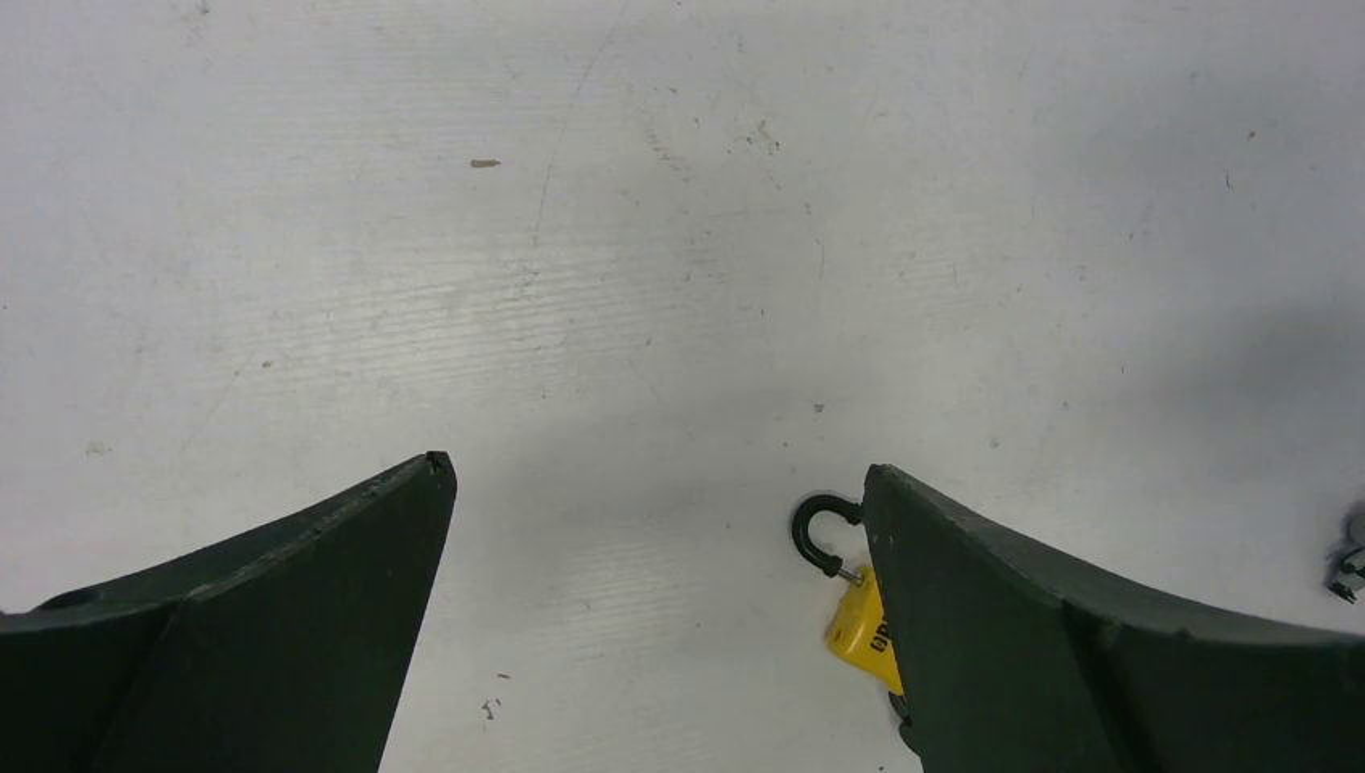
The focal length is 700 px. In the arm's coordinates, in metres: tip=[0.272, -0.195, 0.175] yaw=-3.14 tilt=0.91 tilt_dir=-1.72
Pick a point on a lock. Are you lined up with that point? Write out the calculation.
Lock: at (855, 635)
Going straight down, the gripper lands at: (598, 437)
Error right in the image ≈ 0.114 m
Error up in the image ≈ -0.087 m
Image right, in the arm's axes = (cos(yaw), sin(yaw)) = (cos(-3.14), sin(-3.14)) = (-1.000, -0.002)
Image up, in the arm's axes = (-sin(yaw), cos(yaw)) = (0.002, -1.000)
Move = error right * image right + error up * image up = 0.114 * (-1.000, -0.002) + (-0.087) * (0.002, -1.000) = (-0.114, 0.087) m
Goal = tip + move = (0.272, -0.195) + (-0.114, 0.087) = (0.158, -0.108) m
Length of the move = sqrt((-0.114)^2 + 0.087^2) = 0.143 m
Lined up (within 0.02 m)? 0.143 >= 0.02, so no
